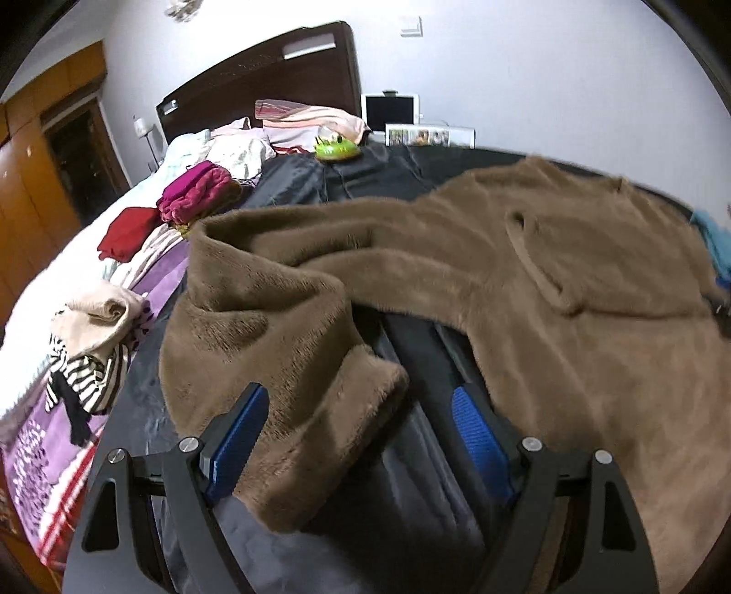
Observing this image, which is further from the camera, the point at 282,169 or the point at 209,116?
the point at 209,116

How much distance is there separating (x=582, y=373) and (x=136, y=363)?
1.065 ft

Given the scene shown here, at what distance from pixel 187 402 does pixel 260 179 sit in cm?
40.2

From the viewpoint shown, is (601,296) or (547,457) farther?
(601,296)

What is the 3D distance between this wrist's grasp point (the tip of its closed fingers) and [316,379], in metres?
0.022

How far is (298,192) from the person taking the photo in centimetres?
33.7

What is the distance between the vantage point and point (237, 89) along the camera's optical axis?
105.8cm

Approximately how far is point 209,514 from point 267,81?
1568 millimetres

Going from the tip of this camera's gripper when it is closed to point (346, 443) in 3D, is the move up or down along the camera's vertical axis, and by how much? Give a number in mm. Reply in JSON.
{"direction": "down", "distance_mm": 23}

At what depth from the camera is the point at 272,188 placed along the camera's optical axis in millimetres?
370

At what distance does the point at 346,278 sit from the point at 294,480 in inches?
4.85

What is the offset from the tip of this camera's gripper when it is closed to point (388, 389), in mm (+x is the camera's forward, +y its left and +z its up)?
(-4, -13, -1)

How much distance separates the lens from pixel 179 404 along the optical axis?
0.131 metres

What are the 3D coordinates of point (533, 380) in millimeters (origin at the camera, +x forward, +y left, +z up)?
(123, -90, -35)

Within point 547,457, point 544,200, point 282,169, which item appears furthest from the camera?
point 282,169

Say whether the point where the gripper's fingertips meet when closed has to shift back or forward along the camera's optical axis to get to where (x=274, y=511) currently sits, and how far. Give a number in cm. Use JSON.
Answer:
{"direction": "back", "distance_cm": 3.1}

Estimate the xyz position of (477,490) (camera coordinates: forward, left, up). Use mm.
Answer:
(106, -56, -84)

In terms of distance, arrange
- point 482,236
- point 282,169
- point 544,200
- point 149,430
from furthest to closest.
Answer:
point 282,169 > point 544,200 > point 482,236 > point 149,430

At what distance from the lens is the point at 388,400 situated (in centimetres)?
13.0

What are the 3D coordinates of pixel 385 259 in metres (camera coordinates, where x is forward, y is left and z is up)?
(0.187, -0.017, 0.036)

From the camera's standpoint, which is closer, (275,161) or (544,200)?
(544,200)

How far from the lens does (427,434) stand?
0.130 meters

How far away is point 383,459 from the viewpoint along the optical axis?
0.124 m

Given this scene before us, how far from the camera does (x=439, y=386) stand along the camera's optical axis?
0.146 metres

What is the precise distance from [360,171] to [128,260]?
860mm

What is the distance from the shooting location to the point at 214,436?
72mm

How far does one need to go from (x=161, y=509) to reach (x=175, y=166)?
1.519m
